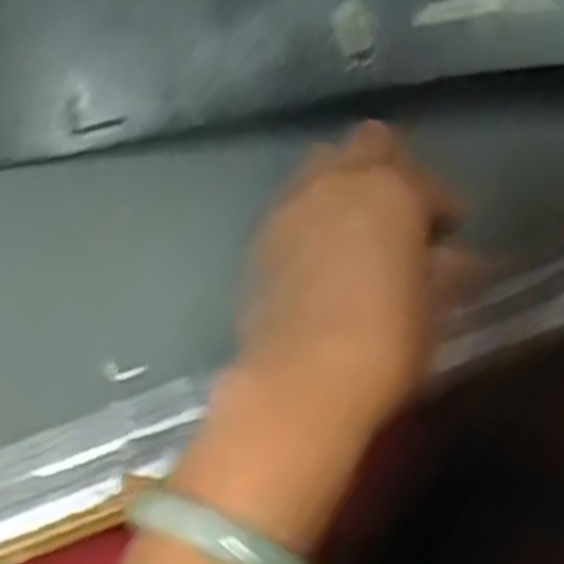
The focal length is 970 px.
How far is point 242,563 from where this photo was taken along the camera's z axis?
0.913ft

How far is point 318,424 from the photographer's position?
308 mm

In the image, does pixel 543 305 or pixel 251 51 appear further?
pixel 543 305

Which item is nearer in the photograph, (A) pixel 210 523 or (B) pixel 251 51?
(A) pixel 210 523

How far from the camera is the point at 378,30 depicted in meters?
0.400

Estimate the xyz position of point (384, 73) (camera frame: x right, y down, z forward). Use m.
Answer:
(0.042, -0.085, 0.396)

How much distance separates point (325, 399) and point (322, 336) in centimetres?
2.1

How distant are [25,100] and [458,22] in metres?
0.191

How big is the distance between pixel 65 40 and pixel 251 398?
219mm

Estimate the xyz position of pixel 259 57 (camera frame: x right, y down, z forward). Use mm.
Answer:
(-10, -95, 409)

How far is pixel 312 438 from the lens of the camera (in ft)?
1.004

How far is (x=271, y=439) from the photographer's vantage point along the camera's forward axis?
305 mm

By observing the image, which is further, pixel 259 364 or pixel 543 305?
pixel 543 305

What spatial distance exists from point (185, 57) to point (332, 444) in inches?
7.79

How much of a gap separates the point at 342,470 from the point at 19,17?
0.897ft

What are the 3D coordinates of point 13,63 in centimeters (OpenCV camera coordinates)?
(-12.3, -9.9, 43.9)

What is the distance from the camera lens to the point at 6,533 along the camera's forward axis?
1.369 feet

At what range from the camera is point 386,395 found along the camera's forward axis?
31.8cm

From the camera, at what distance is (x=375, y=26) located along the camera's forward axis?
1.315 ft

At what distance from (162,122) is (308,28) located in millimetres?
74

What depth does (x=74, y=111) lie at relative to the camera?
16.69 inches

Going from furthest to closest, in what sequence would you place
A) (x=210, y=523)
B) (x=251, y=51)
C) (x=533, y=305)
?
(x=533, y=305) > (x=251, y=51) > (x=210, y=523)

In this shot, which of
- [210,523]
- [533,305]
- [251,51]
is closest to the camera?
[210,523]
